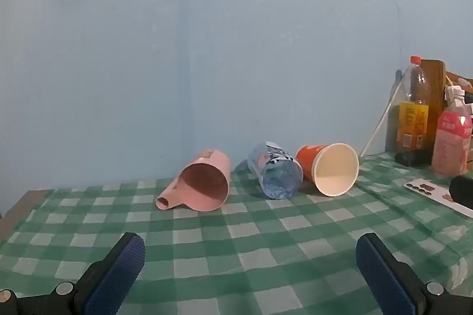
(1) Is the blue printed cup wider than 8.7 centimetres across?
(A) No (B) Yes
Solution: A
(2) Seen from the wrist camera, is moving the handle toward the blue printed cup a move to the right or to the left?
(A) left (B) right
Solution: B
